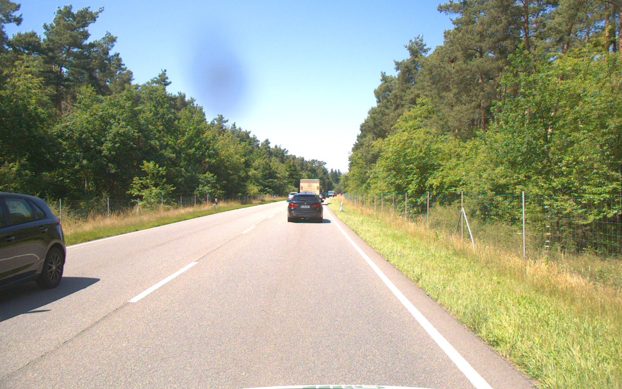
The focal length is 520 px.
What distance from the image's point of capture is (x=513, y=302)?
7.13 metres

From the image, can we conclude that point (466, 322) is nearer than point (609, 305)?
Yes

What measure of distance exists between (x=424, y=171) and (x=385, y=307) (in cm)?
3169

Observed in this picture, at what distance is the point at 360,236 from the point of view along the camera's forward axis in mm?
18412

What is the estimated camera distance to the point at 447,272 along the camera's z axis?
980 cm

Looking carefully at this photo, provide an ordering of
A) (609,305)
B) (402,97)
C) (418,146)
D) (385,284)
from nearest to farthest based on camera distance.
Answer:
(609,305)
(385,284)
(418,146)
(402,97)

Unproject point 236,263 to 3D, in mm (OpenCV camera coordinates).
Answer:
(-1740, 1482, 11375)

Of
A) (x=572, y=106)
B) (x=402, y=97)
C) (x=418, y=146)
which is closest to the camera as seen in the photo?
(x=572, y=106)

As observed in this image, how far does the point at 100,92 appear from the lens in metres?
56.1

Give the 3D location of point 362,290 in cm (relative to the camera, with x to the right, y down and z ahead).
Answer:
(73, 150, 831)

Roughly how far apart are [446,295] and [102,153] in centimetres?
3926

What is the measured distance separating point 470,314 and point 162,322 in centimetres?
369

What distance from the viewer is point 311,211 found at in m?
26.0

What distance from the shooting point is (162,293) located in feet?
25.6

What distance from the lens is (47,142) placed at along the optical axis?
32077 mm

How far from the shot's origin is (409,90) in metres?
67.8

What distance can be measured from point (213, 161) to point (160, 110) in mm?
9243

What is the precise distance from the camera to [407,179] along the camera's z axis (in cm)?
3773

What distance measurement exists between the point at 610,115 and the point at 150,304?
16.7 metres

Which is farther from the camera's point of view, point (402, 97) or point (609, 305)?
point (402, 97)

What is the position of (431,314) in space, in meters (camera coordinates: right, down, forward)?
(1.50, 1.51, 6.76)

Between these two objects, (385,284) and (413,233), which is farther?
(413,233)

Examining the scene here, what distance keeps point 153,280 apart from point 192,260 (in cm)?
259
